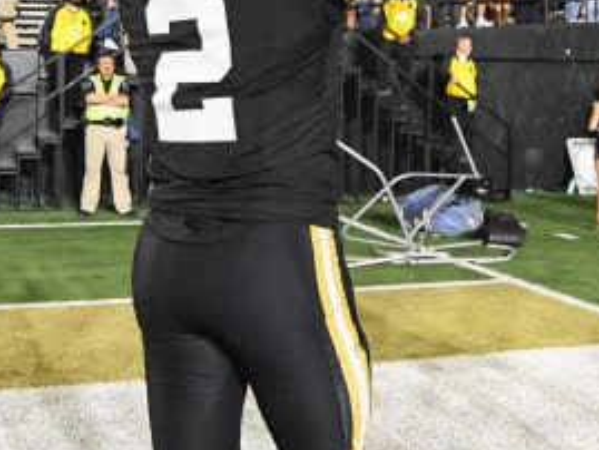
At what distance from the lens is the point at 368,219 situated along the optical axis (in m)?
13.7

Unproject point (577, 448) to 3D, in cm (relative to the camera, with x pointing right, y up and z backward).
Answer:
(124, -100, -499)

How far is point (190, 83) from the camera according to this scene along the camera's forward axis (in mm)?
2199

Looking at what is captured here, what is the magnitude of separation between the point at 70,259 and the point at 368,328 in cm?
422

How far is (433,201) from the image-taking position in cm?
1139

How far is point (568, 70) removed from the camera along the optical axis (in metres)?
17.4

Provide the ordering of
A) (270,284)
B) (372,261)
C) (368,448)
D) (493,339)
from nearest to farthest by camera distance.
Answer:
1. (270,284)
2. (368,448)
3. (493,339)
4. (372,261)

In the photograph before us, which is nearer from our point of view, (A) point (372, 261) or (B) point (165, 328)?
(B) point (165, 328)

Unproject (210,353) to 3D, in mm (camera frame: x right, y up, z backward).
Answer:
(-166, -243, -2243)

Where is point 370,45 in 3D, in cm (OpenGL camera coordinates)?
(96, 245, -1521)

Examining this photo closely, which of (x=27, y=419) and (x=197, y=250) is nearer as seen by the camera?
(x=197, y=250)

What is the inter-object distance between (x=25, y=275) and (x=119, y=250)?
153cm

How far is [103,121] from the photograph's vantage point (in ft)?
47.1

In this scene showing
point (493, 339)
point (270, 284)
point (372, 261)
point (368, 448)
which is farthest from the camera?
point (372, 261)

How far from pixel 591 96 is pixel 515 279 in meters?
8.81

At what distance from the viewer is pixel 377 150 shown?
15.5 metres

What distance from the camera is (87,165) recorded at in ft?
47.7

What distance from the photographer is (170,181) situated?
2.30 meters

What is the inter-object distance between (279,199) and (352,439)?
1.56 ft

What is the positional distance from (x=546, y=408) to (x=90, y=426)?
2195 millimetres

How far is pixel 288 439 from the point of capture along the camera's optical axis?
2180 mm

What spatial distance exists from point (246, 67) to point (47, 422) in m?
3.87

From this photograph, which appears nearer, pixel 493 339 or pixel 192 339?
pixel 192 339
